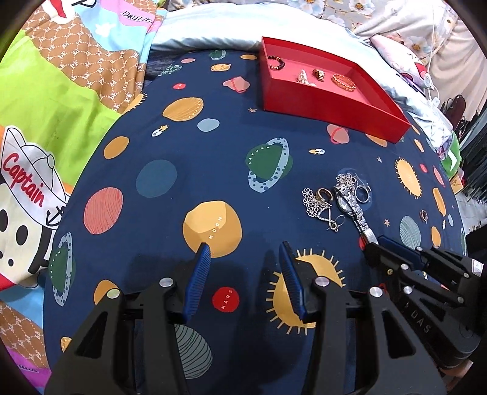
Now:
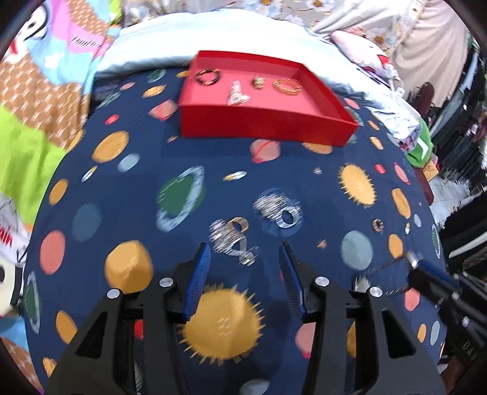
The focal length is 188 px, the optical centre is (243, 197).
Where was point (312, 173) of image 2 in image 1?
[376, 160]
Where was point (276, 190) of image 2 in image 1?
[351, 170]
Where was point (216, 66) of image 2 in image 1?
[279, 54]
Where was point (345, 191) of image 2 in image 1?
[401, 181]
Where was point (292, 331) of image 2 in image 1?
hidden
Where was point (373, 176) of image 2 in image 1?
[419, 173]
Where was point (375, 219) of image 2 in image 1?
[422, 209]
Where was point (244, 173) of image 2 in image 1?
[323, 151]
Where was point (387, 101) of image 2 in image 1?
[425, 109]
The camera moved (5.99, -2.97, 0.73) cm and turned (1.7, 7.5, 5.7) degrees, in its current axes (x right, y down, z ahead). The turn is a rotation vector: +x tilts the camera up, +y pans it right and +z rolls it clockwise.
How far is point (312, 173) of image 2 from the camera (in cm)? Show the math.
In image 1: (376, 160)
Lens distortion: too large to triangulate
Depth by eye ≈ 22.0 cm
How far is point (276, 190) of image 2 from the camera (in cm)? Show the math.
In image 1: (351, 170)
Lens distortion: too large to triangulate
Depth by eye ≈ 19.8 cm
